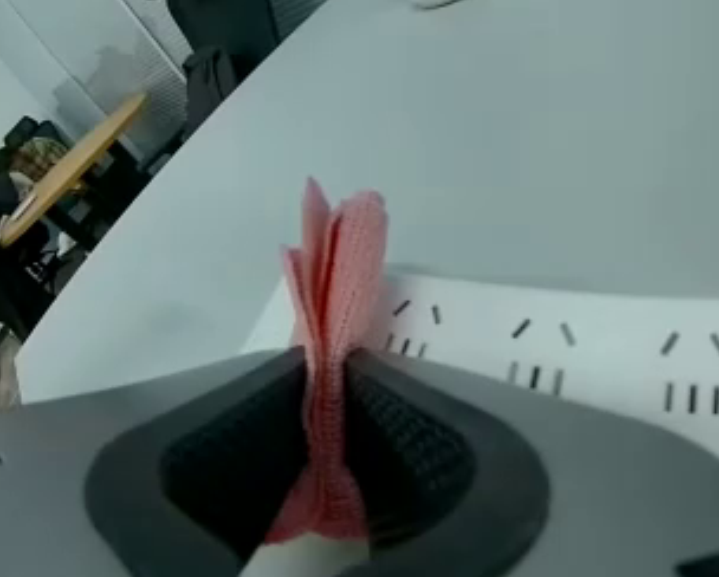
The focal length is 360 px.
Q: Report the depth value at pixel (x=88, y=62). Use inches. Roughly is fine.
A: ~54 inches
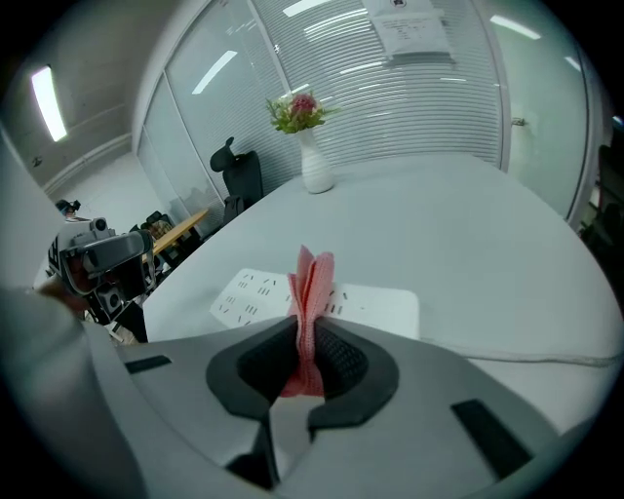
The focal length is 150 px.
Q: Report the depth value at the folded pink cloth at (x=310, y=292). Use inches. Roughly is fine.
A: ~4 inches
